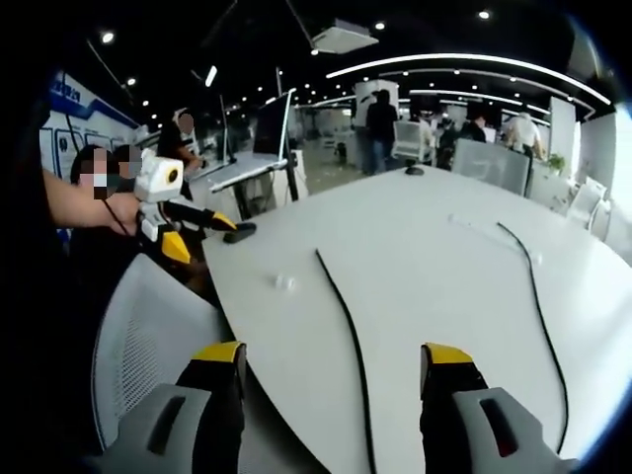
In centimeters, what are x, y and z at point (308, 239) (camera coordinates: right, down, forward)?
(-4.0, -1.5, 50.4)

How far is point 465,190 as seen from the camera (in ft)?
2.388

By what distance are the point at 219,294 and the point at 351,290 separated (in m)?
0.252

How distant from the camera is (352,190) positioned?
0.781 meters

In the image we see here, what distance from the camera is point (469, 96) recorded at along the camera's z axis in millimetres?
2570

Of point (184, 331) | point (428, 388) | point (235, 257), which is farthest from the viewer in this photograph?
point (235, 257)

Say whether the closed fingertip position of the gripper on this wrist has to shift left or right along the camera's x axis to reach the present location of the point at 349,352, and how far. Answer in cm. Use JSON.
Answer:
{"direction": "right", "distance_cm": 2.8}

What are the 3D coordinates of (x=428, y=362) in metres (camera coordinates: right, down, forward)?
(0.049, 0.055, 0.079)

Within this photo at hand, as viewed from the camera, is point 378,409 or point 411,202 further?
point 411,202

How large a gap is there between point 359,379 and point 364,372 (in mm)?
11

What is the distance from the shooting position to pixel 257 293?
1.183ft

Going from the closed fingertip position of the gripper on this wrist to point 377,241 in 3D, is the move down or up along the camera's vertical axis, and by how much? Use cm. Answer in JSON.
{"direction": "up", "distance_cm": 7.1}

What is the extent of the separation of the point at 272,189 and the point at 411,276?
194.6 cm

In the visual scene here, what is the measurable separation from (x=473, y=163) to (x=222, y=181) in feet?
3.878

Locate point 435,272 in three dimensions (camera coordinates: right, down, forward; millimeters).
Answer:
(210, 50, 356)

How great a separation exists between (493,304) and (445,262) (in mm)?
138

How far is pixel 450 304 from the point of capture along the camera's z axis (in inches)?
11.24

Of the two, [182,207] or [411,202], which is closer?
[182,207]

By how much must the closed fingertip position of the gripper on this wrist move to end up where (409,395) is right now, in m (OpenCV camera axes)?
(0.094, 0.113, 0.058)

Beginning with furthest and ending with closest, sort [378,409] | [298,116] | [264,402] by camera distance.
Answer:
[298,116], [264,402], [378,409]

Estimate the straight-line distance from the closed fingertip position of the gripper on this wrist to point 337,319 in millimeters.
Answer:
181

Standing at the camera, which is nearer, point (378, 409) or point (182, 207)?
point (378, 409)

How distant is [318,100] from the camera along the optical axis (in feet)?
13.897

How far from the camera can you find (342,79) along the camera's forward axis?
3.836m

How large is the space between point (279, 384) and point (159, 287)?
23.3 centimetres

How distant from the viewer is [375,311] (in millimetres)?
302

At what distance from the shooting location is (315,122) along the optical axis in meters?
4.364
